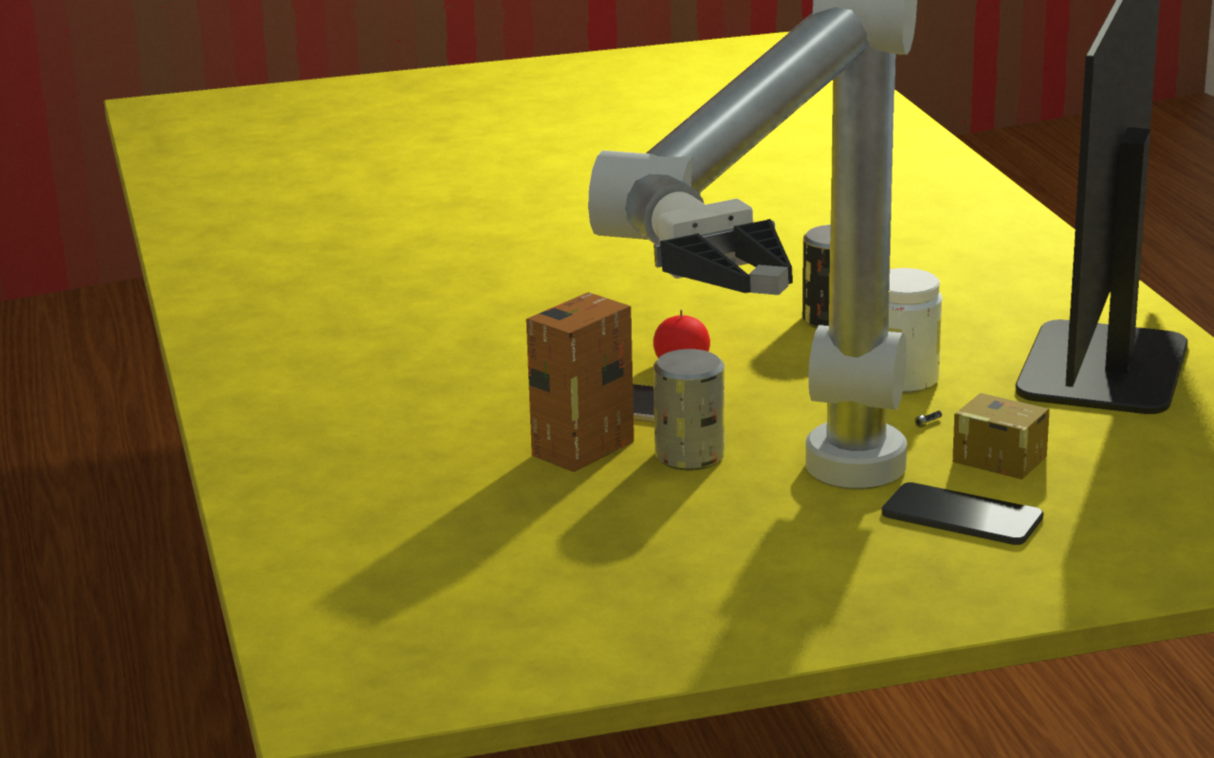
closer one (the block at (768,279), the phone at (963,513)): the block
the bolt at (927,418) z distance from camera: 2.55 m
direct distance the phone at (963,513)–the block at (768,279): 0.51 m
the box at (1001,435) depth from viewpoint: 2.42 m
